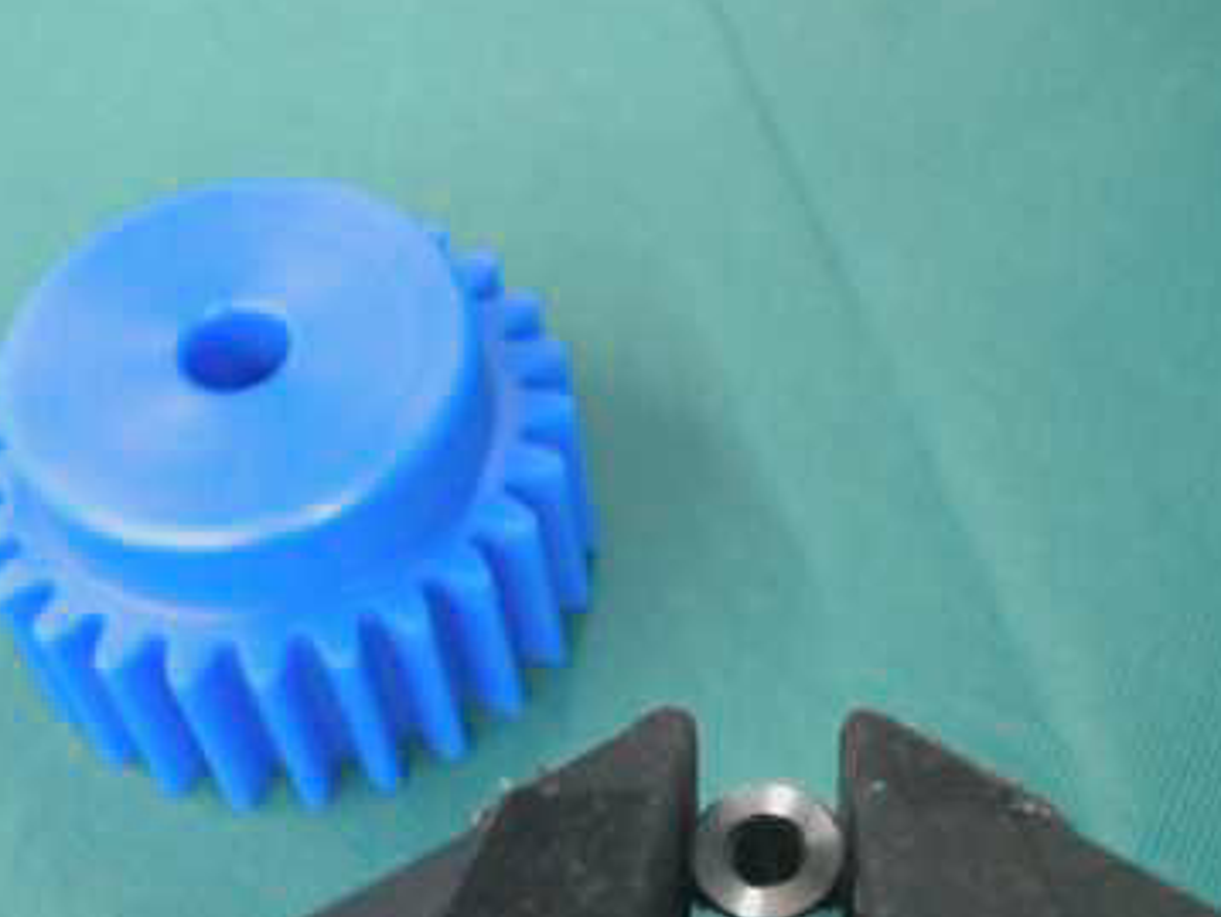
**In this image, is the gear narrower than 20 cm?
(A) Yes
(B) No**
A

